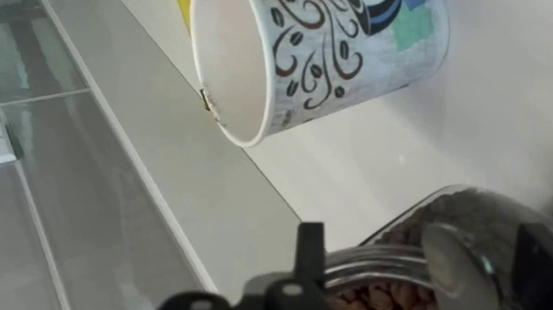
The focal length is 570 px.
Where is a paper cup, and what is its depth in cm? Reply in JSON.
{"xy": [317, 37], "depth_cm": 24.7}
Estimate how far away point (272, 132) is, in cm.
26.3
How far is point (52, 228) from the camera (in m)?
0.479
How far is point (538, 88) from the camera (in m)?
0.260
